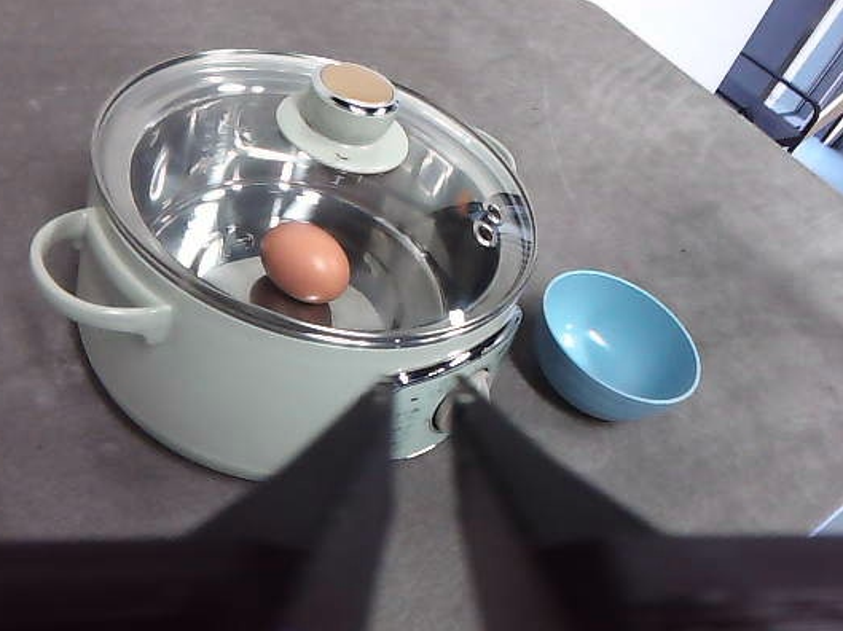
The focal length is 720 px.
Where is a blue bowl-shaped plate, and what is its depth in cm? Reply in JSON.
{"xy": [620, 346], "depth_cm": 54.2}
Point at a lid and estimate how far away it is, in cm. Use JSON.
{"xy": [427, 188], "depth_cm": 47.5}
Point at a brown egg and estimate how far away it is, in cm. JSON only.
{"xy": [305, 263], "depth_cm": 41.2}
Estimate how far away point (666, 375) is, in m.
0.509
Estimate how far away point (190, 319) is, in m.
0.313
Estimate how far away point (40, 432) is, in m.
0.379
